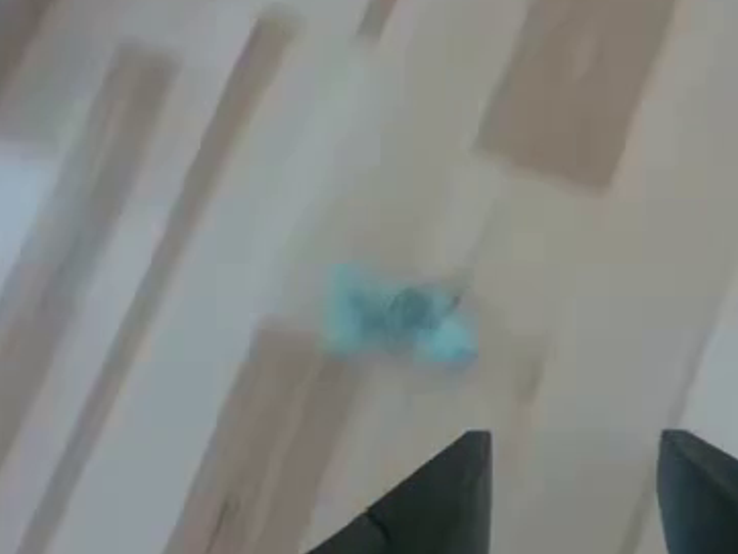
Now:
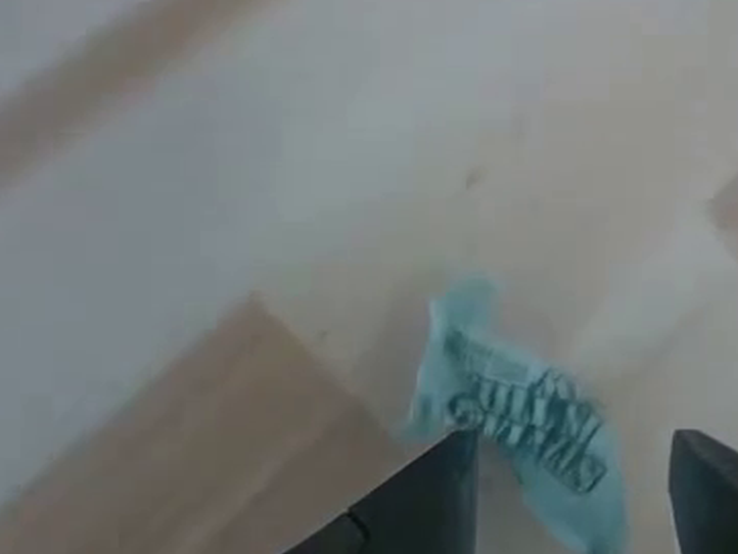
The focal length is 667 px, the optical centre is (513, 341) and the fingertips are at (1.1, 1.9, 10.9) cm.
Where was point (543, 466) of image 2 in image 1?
[418, 327]
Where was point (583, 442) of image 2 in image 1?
[430, 307]
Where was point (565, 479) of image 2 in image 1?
[428, 325]
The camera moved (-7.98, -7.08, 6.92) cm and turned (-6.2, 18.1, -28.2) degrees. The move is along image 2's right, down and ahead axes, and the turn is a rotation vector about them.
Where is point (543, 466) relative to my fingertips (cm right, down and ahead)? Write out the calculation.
Match in image 1: (418, 327)
Lens distortion: small
With the camera's turn undone = (418, 327) rotated by (6.2, -18.1, 28.2) degrees = (231, 149)
Parallax in y = 149 − 466 = -317 px
Pixels from centre = 149 − 341 = -192 px
Depth = (focal length × move down − pixels from centre × move ahead) / parallax = (667 × (-7.08) − (-192) × 6.92) / (-317) = (-4722.36 − (-1328.64)) / (-317) = -3393.72 / (-317) = 10.7 cm
Right of the camera = (x − centre x) × depth / focal length = (543 − 513) × 10.7 / 667 = 0.5 cm
Down from the camera = (y − centre y) × depth / focal length = (466 − 341) × 10.7 / 667 = 2.0 cm
From the fingertips = (right, down, depth) − fingertips = (0.5, 2.0, 10.7) − (1.1, 1.9, 10.9) = (-0.6, 0.1, -0.2) cm
Would the fingertips close on that exact spot? yes
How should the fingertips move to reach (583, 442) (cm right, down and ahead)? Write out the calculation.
Match in image 1: (430, 307)
Lens distortion: small
With the camera's turn undone = (430, 307) rotated by (6.2, -18.1, 28.2) degrees = (254, 136)
Parallax in x = 254 − 583 = -329 px
Pixels from centre = 254 − 513 = -259 px
Depth = (focal length × move right − pixels from centre × move ahead) / parallax = (667 × (-7.98) − (-259) × 6.92) / (-329) = (-5322.66 − (-1792.28)) / (-329) = -3530.38 / (-329) = 10.7 cm
Right of the camera = (x − centre x) × depth / focal length = (583 − 513) × 10.7 / 667 = 1.1 cm
Down from the camera = (y − centre y) × depth / focal length = (442 − 341) × 10.7 / 667 = 1.6 cm
From the fingertips = (right, down, depth) − fingertips = (1.1, 1.6, 10.7) − (1.1, 1.9, 10.9) = (0.0, -0.3, -0.2) cm
Would the fingertips close on that exact spot? yes
